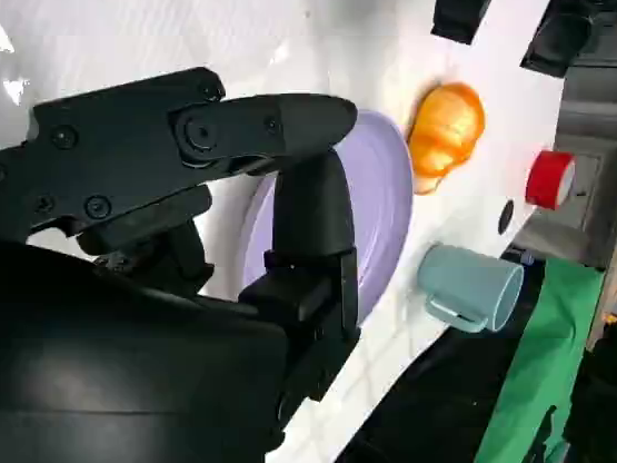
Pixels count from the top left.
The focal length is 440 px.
Is the camera more than 30 cm away from the plate at (387, 203)?
A. Yes
B. No
Answer: A.
Is the spot at pixel (314, 75) further back in the scene than the spot at pixel (423, 272)?
A. No
B. Yes
Answer: A.
Of the two, the spot at pixel (471, 140) and the spot at pixel (425, 401), which one is farther back?
A. the spot at pixel (471, 140)
B. the spot at pixel (425, 401)
Answer: B.
Farther one, the spot at pixel (454, 352) or the spot at pixel (429, 319)?
A. the spot at pixel (429, 319)
B. the spot at pixel (454, 352)
Answer: B.
Find the depth of the spot at pixel (487, 361).
A. 46.8 cm
B. 91.5 cm
C. 178.7 cm
Answer: B.
Checking: how far is the spot at pixel (425, 401) from the plate at (387, 203)?
A. 101.7 cm
B. 62.1 cm
Answer: B.
